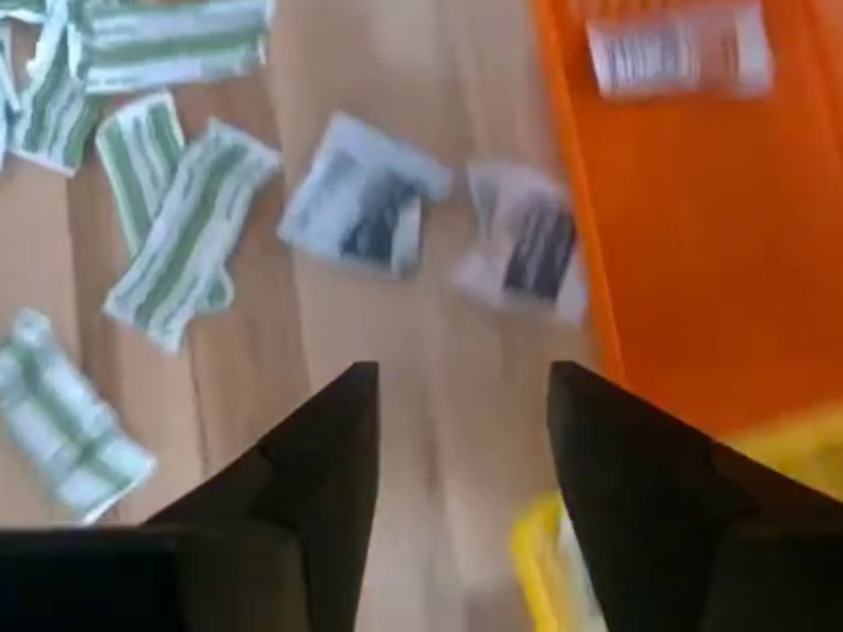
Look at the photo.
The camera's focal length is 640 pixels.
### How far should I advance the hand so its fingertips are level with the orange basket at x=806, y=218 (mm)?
113 millimetres.

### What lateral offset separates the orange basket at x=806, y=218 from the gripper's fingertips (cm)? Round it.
Right: 12 centimetres.

